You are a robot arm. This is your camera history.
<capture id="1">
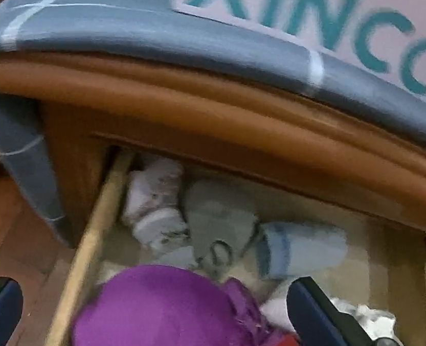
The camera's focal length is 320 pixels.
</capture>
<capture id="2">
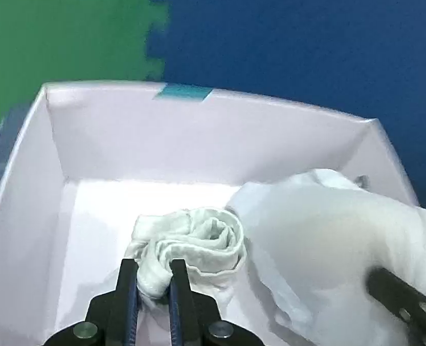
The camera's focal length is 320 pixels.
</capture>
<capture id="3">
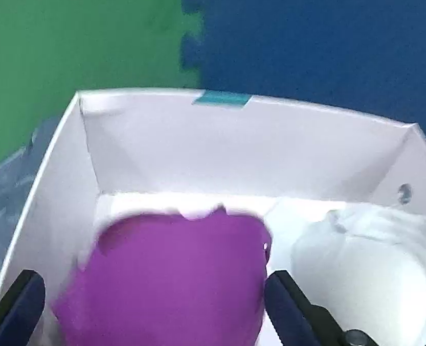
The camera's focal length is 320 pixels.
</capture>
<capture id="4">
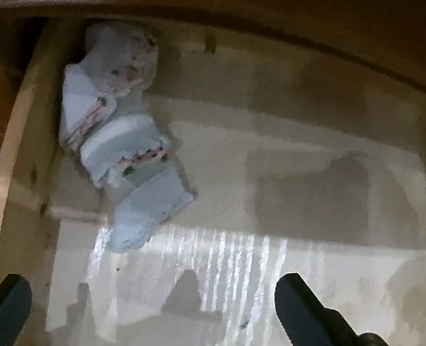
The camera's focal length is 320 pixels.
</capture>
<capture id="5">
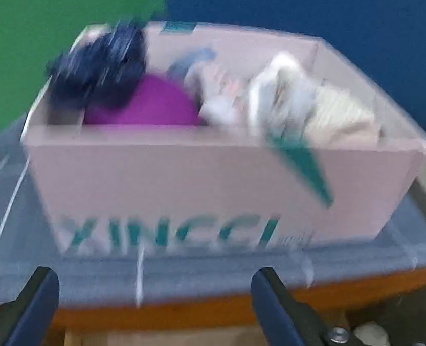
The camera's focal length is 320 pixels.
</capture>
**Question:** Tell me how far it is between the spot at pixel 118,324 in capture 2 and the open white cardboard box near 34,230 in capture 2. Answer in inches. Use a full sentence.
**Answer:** The actual distance between the spot at pixel 118,324 in capture 2 and the open white cardboard box near 34,230 in capture 2 is close to 6.5 in.

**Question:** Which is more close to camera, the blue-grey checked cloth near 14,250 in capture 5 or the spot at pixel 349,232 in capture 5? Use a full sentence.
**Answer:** Of the blue-grey checked cloth near 14,250 in capture 5 and the spot at pixel 349,232 in capture 5, the camera is closer to the blue-grey checked cloth near 14,250 in capture 5.

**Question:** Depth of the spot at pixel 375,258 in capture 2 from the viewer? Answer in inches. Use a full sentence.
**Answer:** The distance between the lens and the spot at pixel 375,258 in capture 2 is 6.9 in.

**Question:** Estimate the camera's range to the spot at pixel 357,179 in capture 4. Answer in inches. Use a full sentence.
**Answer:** The spot at pixel 357,179 in capture 4 sits 9.2 in from the camera.

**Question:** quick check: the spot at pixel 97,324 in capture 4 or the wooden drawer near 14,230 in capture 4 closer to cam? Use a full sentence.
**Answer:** Comparing the spot at pixel 97,324 in capture 4 with the wooden drawer near 14,230 in capture 4, the nearer to the camera is the wooden drawer near 14,230 in capture 4.

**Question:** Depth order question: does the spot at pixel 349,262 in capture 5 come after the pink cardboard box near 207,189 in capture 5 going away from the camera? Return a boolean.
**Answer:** true

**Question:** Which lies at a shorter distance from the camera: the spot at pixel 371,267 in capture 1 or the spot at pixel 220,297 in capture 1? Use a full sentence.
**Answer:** Of the two, the spot at pixel 371,267 in capture 1 and the spot at pixel 220,297 in capture 1, the one nearest the camera is the spot at pixel 220,297 in capture 1.

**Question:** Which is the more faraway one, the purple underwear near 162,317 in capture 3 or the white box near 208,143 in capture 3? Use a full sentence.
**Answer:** Comparing the white box near 208,143 in capture 3 and the purple underwear near 162,317 in capture 3, the more distant object is the white box.

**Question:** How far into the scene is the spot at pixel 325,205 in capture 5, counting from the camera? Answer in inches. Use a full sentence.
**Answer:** The camera depth at the spot at pixel 325,205 in capture 5 is 9.1 in.

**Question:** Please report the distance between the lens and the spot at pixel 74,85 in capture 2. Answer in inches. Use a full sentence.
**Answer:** From where the picture was taken, the spot at pixel 74,85 in capture 2 is about 8.6 in away.

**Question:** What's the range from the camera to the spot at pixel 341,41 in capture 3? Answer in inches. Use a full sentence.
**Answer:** Relative to the camera, the spot at pixel 341,41 in capture 3 sits at a depth of 13.5 in.

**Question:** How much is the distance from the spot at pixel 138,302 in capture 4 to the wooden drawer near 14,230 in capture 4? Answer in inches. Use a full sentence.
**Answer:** The 3D distance between the spot at pixel 138,302 in capture 4 and the wooden drawer near 14,230 in capture 4 comes to 3.5 in.

